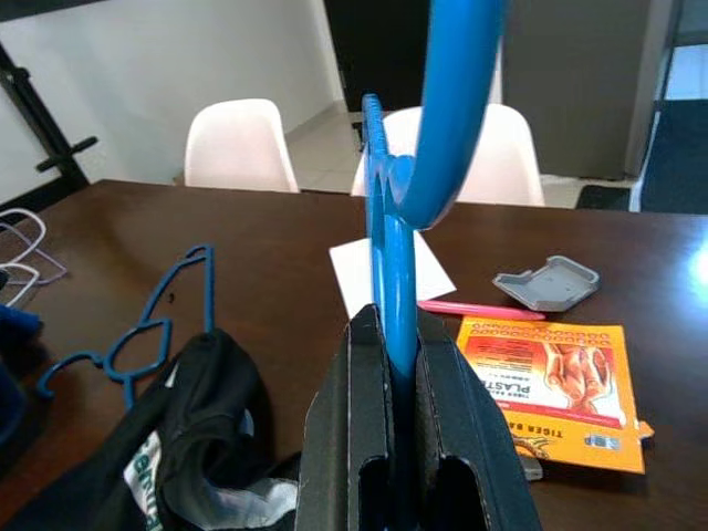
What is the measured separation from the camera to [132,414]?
1.180 ft

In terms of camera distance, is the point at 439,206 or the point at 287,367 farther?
the point at 287,367

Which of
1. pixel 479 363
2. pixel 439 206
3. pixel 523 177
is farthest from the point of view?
pixel 523 177

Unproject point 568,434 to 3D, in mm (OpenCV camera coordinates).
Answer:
(124, 104, 259)

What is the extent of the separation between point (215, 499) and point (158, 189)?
2.634ft

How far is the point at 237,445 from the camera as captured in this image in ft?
0.876

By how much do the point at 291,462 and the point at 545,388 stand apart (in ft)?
0.577

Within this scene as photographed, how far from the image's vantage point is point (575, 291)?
1.238 ft

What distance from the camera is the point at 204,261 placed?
0.636m

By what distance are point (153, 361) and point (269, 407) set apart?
0.181 m

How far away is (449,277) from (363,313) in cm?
37.4

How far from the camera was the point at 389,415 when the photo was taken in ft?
0.232

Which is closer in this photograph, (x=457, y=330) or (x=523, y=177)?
(x=457, y=330)

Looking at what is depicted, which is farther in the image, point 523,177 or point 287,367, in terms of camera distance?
point 523,177

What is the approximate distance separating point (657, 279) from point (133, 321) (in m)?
0.564

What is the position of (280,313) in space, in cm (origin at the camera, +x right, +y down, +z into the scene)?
(-8.2, 6.1, 48.5)

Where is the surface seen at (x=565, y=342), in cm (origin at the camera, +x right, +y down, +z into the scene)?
(15.5, 6.3, 32.8)

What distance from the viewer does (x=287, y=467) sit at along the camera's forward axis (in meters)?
0.295

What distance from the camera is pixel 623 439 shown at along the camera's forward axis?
0.248m

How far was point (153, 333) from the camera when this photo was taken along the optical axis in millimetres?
519

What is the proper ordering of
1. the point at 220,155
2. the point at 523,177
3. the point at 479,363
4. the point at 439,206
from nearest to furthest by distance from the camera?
the point at 439,206
the point at 479,363
the point at 523,177
the point at 220,155

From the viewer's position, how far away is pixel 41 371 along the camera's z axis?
511mm

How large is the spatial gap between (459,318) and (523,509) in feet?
1.135
